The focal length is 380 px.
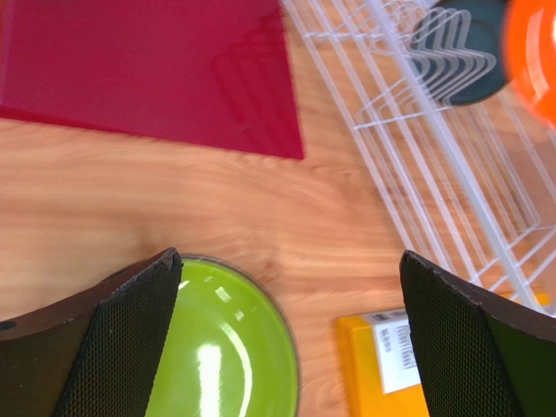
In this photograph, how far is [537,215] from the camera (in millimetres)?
524

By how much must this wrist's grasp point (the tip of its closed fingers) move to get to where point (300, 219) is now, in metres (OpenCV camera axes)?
(0.016, -0.011, 0.184)

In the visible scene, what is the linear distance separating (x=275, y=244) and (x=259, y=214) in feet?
0.092

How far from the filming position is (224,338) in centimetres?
25.2

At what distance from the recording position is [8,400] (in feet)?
0.202

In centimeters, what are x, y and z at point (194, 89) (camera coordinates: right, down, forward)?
(-7.1, -10.1, 32.3)

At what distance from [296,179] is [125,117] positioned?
15.1 centimetres

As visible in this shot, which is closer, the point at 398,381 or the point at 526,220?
the point at 398,381

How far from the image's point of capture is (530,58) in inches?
9.57

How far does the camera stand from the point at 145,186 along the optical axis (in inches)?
10.85

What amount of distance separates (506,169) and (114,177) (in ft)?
1.769

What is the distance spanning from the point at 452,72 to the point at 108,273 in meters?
0.452

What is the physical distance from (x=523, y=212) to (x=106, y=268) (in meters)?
0.547

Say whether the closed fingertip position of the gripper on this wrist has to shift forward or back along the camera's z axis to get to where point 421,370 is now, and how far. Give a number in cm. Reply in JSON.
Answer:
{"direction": "back", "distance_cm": 2.8}

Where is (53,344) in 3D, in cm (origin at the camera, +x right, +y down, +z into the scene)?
(-4.2, 2.6, 7.1)

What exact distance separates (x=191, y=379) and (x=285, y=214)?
0.151 m

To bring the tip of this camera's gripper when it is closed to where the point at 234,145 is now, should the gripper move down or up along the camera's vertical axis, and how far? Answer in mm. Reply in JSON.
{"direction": "up", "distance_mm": 75}

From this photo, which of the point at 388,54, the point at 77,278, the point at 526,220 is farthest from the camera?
the point at 526,220

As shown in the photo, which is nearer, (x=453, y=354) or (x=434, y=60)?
(x=453, y=354)

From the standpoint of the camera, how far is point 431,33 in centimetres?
47.4

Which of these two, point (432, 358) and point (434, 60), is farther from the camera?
point (434, 60)

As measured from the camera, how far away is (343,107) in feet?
1.363

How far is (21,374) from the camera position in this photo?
6.3 centimetres

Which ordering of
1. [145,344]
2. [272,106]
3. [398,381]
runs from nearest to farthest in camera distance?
[145,344] < [398,381] < [272,106]

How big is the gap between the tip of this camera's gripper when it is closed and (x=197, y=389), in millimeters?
137

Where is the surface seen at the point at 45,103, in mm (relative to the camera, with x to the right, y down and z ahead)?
(-158, -71, 259)

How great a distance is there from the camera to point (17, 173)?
23.8cm
